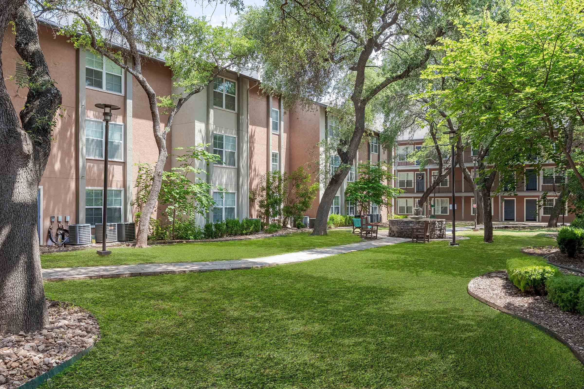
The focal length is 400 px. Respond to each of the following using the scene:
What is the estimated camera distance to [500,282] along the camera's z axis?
28.6 feet

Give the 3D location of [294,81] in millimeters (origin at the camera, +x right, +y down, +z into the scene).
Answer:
(105, -5747, 20250)

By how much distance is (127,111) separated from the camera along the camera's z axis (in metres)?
17.7

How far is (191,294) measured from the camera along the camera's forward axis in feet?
24.6

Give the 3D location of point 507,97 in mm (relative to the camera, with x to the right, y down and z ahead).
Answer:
(5158, -2327, 9555)

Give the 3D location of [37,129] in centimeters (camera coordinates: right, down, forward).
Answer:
(-359, -92, 562)

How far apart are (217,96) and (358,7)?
43.6ft

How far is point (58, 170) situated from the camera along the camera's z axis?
50.4 ft

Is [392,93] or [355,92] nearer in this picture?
[355,92]

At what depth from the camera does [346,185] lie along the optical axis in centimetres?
3291

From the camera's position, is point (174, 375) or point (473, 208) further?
point (473, 208)

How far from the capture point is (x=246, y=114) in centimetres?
2316

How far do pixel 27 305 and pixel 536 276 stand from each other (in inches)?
321

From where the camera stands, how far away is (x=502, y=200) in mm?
44938

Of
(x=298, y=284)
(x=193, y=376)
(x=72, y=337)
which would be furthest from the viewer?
(x=298, y=284)

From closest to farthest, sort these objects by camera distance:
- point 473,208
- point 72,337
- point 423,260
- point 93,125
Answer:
point 72,337
point 423,260
point 93,125
point 473,208

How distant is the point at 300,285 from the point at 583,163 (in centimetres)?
1109

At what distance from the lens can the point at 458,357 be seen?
446 cm

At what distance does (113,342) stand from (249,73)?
20163 mm

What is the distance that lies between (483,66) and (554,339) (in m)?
7.63

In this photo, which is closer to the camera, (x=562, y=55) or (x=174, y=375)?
(x=174, y=375)

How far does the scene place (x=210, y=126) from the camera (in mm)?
20750

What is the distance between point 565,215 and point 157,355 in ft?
162
